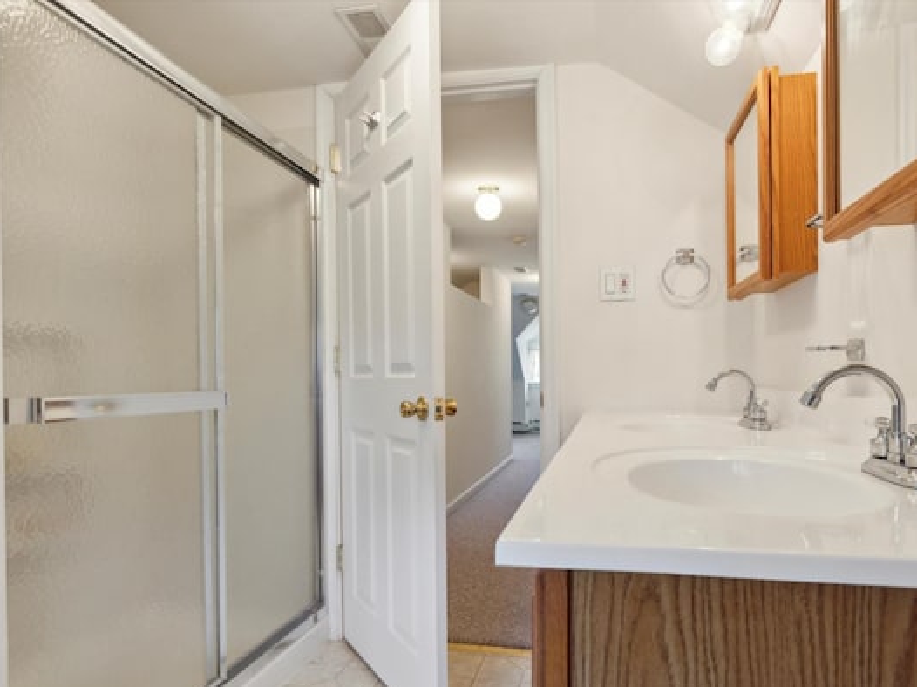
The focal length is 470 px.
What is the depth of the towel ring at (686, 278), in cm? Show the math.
Edges: (685, 247), (685, 306)
True span ≈ 20.5 cm
Span in pixels = 306 - 247 = 59 px
Depth = focal length × true span / span in pixels = 470 × 20.5 / 59 = 163.3 cm
